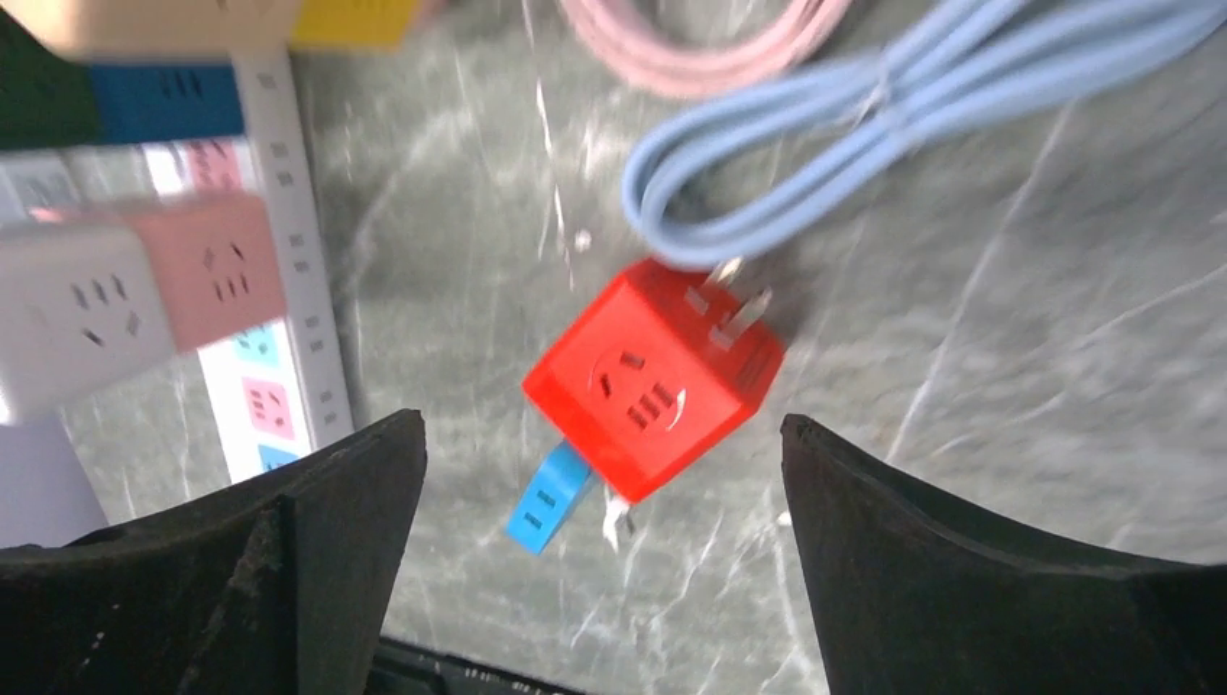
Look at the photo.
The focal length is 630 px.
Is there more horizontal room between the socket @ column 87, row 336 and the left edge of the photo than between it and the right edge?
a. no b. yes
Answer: a.
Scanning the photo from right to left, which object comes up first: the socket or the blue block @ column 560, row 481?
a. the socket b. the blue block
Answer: b.
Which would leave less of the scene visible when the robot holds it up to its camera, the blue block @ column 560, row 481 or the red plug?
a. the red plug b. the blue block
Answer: a.
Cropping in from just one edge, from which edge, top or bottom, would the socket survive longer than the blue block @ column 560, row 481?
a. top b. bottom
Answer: b.
